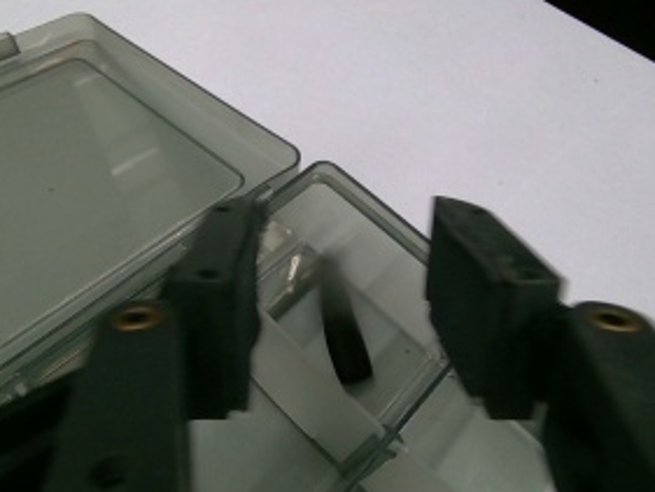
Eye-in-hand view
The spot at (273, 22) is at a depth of 25.4 cm.
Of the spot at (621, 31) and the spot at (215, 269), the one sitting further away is the spot at (621, 31).
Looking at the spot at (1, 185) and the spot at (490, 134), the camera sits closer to the spot at (1, 185).
